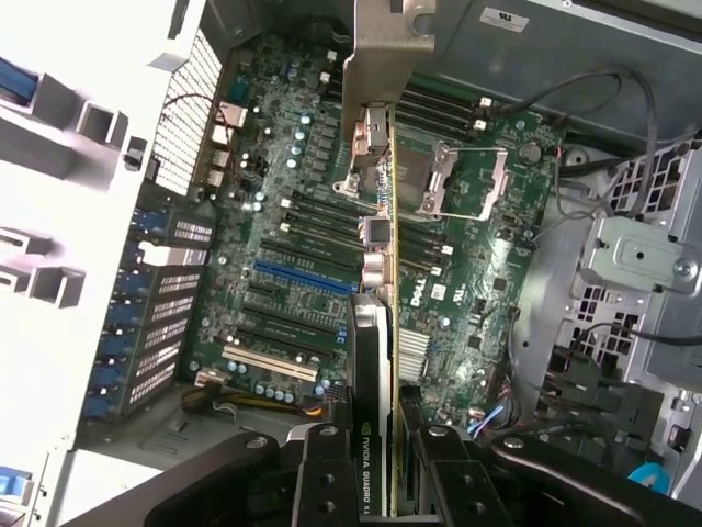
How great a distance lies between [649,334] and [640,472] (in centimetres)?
10.0

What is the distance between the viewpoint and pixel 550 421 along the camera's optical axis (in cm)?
33.2

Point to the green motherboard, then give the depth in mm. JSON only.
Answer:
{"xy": [297, 220], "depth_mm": 390}

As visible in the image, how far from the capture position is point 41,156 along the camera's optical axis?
367mm

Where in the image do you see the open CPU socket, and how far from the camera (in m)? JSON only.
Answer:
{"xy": [461, 181], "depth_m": 0.399}

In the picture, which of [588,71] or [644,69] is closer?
[644,69]

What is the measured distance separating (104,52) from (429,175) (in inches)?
13.00

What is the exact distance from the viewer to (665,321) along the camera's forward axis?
1.076ft

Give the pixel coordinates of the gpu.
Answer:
(375, 276)

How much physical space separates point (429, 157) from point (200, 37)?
8.27 inches

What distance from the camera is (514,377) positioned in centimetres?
40.8

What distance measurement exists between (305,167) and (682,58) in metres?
0.281

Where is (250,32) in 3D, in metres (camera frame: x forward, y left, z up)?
(0.334, 0.077, 0.184)

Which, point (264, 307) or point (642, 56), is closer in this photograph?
point (642, 56)

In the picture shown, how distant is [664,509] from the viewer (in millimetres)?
76

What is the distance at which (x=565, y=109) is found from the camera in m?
0.385

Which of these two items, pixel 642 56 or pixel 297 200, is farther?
pixel 297 200

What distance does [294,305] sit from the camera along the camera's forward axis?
0.396 metres

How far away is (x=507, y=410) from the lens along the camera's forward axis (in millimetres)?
404

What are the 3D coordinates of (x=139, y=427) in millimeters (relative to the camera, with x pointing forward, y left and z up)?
(294, 144, -109)
